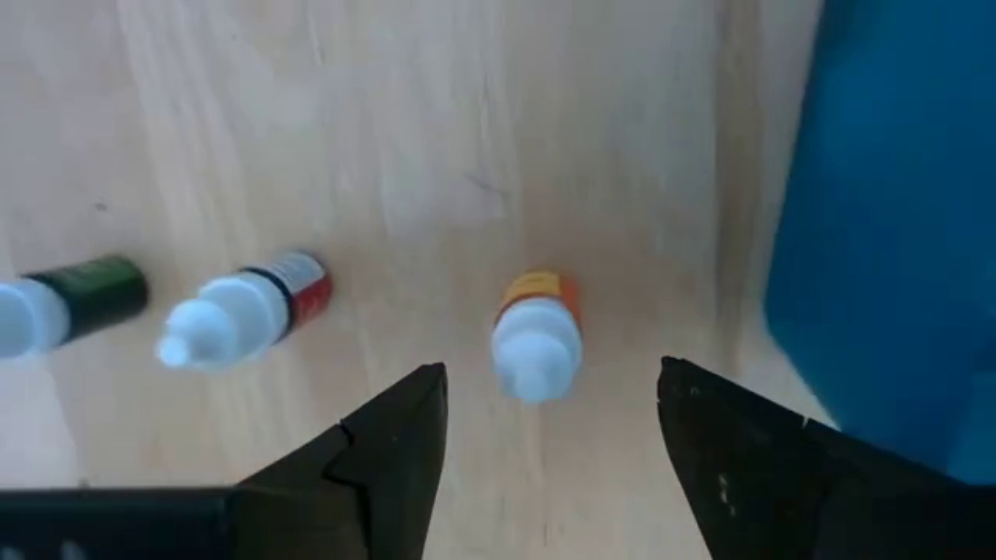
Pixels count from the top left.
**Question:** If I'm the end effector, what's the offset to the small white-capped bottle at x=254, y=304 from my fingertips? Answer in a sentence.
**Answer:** It's 2.4 inches to the left, 0.7 inches up and 0.1 inches back.

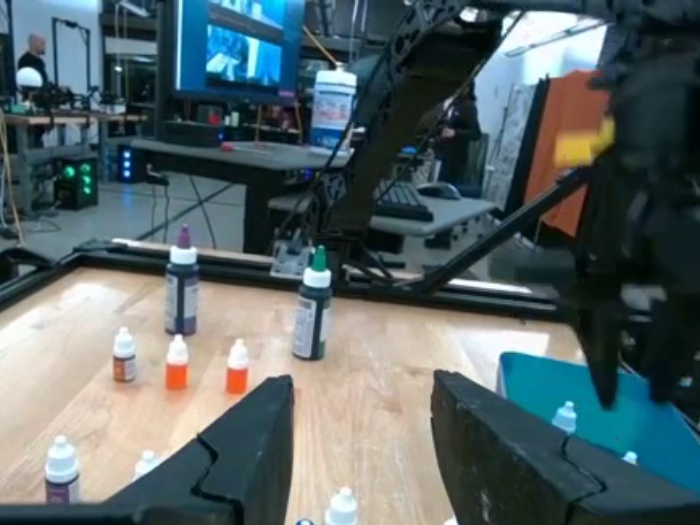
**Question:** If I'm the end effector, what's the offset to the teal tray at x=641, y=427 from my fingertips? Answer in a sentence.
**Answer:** It's 10.9 inches to the right, 8.1 inches down and 11.3 inches forward.

